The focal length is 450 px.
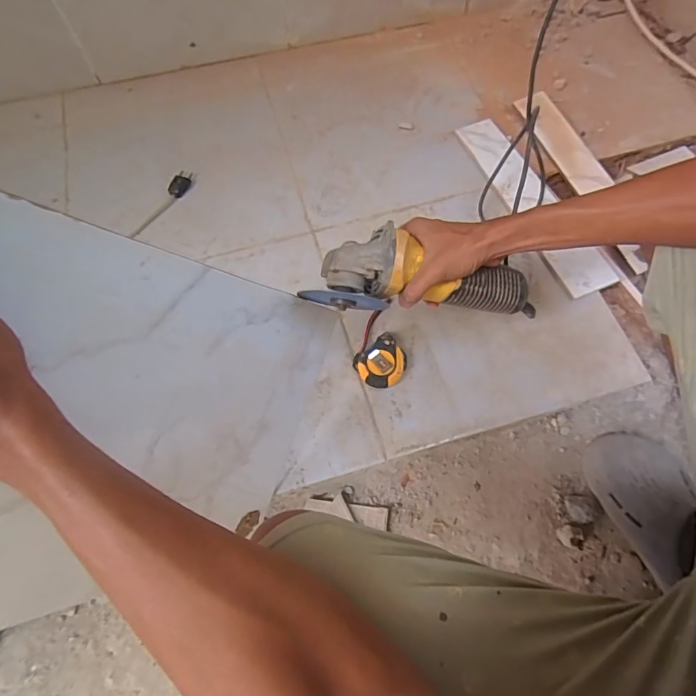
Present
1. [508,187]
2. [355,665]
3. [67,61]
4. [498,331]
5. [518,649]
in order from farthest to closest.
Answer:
1. [67,61]
2. [508,187]
3. [498,331]
4. [518,649]
5. [355,665]

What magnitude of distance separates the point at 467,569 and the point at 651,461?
423 mm

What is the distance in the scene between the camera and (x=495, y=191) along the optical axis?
0.78 m

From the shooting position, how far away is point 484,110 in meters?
0.89

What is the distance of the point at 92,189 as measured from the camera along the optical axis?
33.41 inches

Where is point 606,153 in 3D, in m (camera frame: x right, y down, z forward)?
(0.479, -0.360, 0.830)

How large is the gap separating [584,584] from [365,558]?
17.81 inches

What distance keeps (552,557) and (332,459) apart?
1.068ft

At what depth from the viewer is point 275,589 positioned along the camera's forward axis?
237 millimetres

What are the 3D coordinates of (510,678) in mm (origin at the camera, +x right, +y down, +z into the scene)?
(100, 204, 277)

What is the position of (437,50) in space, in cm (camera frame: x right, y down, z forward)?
(19.3, -63.9, 96.3)

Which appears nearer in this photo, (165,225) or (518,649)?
(518,649)

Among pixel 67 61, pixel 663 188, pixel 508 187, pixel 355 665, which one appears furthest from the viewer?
pixel 67 61

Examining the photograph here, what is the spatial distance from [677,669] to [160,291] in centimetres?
46.9

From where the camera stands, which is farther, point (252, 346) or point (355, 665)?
point (252, 346)

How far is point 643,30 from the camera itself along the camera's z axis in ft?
3.17

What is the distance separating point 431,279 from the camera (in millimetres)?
479

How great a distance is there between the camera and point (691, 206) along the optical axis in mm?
374

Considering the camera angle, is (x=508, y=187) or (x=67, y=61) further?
(x=67, y=61)

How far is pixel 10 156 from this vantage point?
880 mm

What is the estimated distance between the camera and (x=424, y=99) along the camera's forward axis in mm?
892

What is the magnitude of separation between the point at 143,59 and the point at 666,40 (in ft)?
3.64

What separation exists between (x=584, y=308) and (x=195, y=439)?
59.5 cm
